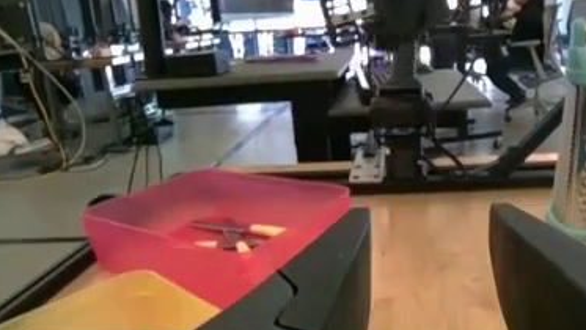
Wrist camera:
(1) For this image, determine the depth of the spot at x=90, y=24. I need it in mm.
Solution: Approx. 5046 millimetres
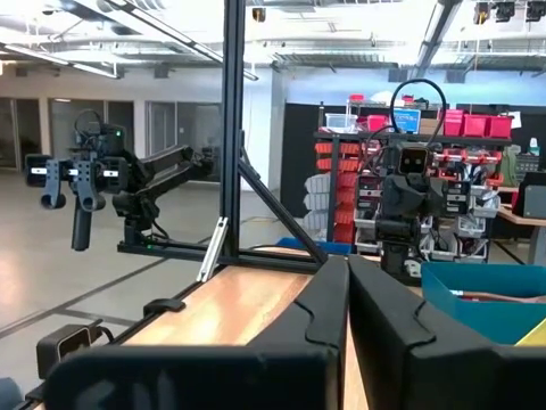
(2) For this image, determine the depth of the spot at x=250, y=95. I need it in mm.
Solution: Approx. 5031 millimetres
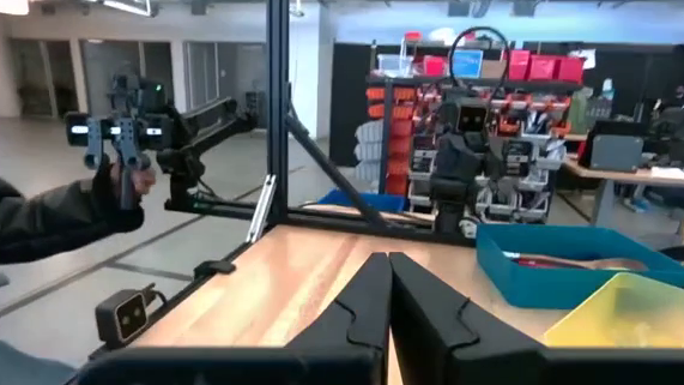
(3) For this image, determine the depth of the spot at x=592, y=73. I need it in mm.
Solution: Approx. 3922 millimetres
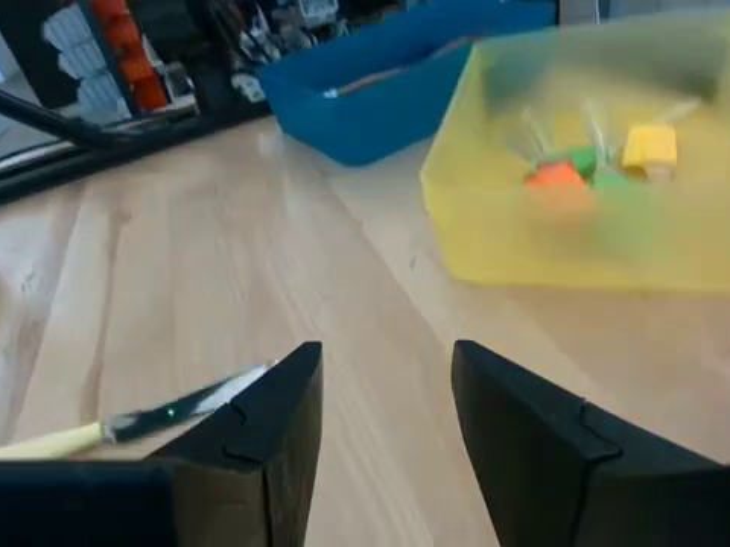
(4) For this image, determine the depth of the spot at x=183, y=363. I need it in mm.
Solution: Approx. 282 millimetres
